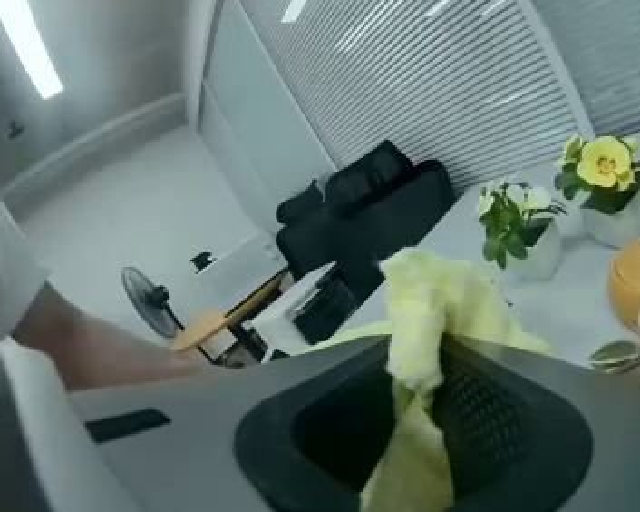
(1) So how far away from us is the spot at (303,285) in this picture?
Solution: 1.23 m
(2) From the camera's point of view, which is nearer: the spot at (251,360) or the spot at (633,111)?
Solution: the spot at (633,111)
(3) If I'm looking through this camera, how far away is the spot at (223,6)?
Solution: 1.38 m
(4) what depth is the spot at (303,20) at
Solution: 0.95 m
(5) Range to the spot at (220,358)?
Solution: 3.39 m
